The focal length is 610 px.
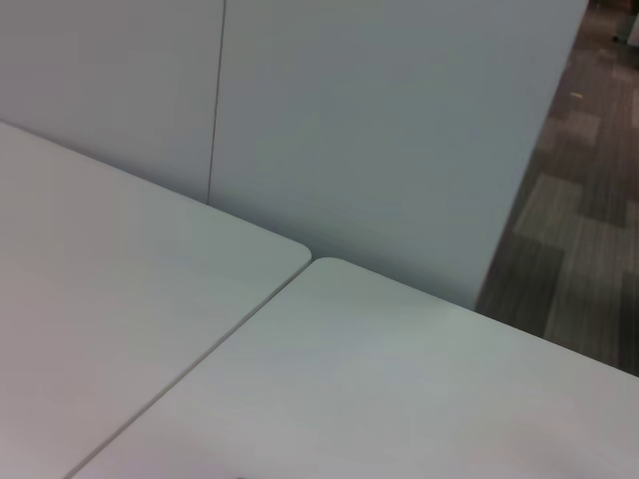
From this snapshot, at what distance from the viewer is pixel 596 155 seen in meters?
3.531

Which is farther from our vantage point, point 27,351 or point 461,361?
point 461,361

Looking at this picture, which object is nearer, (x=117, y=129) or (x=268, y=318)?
(x=268, y=318)

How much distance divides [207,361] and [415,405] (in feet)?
0.638

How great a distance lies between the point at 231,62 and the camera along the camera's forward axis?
2.469ft

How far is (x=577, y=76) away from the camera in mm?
5280

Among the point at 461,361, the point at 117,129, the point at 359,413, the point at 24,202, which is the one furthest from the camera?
the point at 117,129

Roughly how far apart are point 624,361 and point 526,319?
11.62 inches

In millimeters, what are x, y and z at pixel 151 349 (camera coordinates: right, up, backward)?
(-149, -99, -565)

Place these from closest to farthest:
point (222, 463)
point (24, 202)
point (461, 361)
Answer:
1. point (222, 463)
2. point (461, 361)
3. point (24, 202)

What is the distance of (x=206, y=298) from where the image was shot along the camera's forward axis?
64.5cm

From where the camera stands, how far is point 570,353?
665mm

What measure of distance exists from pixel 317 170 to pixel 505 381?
33.5 centimetres

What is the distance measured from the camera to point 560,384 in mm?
614

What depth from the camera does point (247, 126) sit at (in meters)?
0.780

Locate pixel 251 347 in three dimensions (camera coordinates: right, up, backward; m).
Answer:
(-0.060, -0.102, -0.588)

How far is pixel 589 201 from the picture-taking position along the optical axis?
2.906 meters

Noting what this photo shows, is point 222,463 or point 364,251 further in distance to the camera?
point 364,251

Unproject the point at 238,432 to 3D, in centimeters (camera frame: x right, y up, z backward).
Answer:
(-6.1, -15.4, -49.5)

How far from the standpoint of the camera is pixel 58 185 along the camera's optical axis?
32.07 inches

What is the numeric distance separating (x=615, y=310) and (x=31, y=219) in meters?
1.931

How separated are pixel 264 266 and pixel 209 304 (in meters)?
0.102

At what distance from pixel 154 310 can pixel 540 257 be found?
78.60 inches
